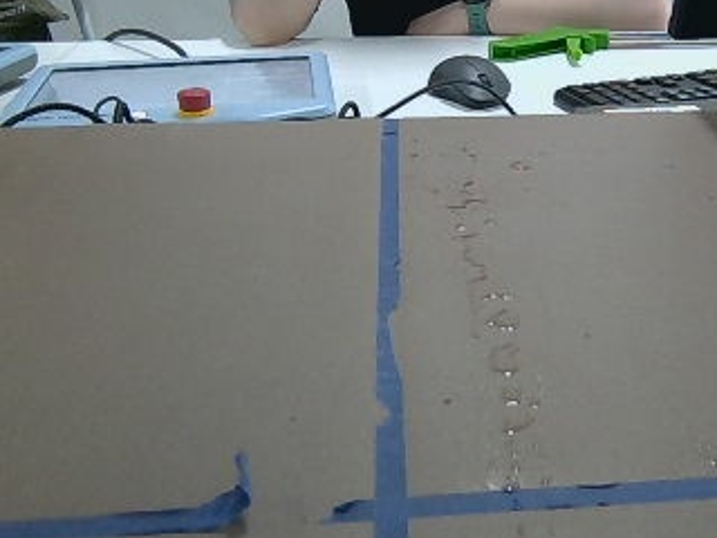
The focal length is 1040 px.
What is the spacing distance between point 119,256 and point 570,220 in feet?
0.719

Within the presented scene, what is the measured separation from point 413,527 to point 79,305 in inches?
8.13

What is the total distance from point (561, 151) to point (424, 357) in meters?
0.252

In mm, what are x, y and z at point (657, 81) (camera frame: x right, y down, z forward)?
(308, -193, 1035)

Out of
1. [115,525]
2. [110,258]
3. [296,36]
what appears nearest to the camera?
[115,525]

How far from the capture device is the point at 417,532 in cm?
31.6

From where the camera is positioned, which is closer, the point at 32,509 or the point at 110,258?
the point at 32,509

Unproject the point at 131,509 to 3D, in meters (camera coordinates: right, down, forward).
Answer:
(-0.069, 0.074, 0.336)

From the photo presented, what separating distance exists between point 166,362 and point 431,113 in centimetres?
66.0

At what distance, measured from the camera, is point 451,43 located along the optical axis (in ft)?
4.195

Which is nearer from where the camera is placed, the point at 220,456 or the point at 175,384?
the point at 220,456

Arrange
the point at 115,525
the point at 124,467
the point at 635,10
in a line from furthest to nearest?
the point at 635,10 > the point at 124,467 > the point at 115,525

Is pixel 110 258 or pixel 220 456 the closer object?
pixel 220 456

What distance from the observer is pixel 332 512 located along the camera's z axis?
1.075ft

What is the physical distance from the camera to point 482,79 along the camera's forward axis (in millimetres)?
1055

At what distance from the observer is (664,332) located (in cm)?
41.4

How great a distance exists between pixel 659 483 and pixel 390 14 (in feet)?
3.618

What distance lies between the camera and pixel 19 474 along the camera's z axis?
0.358m

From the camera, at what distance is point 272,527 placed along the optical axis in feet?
1.061

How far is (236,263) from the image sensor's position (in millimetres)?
495

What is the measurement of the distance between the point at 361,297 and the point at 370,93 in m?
0.668

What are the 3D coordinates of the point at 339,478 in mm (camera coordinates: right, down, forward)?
(-6, 67, 343)

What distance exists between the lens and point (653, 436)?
1.153ft
